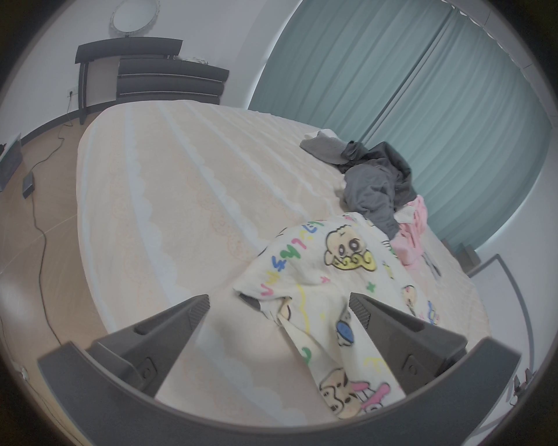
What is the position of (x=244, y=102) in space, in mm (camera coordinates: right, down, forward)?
(-462, -1647, 1691)

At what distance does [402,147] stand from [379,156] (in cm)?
122.7

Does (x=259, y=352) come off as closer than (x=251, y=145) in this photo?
Yes

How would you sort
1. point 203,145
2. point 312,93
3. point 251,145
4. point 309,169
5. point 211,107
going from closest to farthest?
point 203,145, point 251,145, point 309,169, point 211,107, point 312,93

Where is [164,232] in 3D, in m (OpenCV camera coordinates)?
(-0.089, 0.007, 0.100)

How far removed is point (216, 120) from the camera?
0.957 feet

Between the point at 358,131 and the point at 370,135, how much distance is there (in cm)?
12.7

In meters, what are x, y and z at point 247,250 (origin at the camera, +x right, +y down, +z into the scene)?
(-0.026, 0.023, 0.125)

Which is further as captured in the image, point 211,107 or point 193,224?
point 211,107

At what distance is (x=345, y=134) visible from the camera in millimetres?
1308

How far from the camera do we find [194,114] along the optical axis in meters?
0.272

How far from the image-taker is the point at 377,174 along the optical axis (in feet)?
0.843

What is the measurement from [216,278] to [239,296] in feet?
0.070

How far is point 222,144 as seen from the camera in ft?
0.736

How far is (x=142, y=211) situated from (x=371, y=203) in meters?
0.301

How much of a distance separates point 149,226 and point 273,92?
7.069 feet

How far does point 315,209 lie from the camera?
22.1 centimetres

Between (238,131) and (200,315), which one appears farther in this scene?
(238,131)

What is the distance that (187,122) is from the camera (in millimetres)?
233

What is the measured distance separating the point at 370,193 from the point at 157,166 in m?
0.312

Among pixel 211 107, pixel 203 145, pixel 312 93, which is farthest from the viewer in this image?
pixel 312 93

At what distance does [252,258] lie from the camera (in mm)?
123

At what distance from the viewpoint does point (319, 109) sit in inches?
52.65
